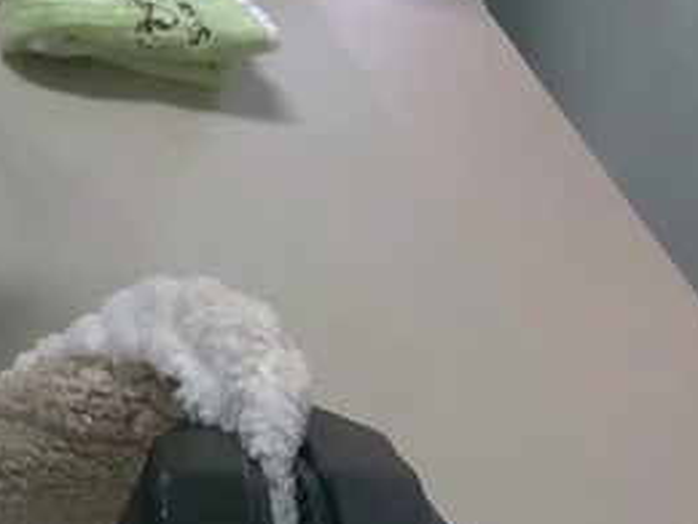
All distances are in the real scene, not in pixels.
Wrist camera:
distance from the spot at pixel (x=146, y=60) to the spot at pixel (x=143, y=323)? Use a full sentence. The segment joining the spot at pixel (x=146, y=60) and the spot at pixel (x=143, y=323) has a length of 0.517m.
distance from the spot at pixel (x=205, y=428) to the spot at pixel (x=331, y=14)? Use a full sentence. The segment joining the spot at pixel (x=205, y=428) and the spot at pixel (x=331, y=14) has a length of 0.737m.
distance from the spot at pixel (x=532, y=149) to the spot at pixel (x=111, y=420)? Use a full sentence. The segment joining the spot at pixel (x=532, y=149) and the spot at pixel (x=111, y=420) has a length of 0.724m.
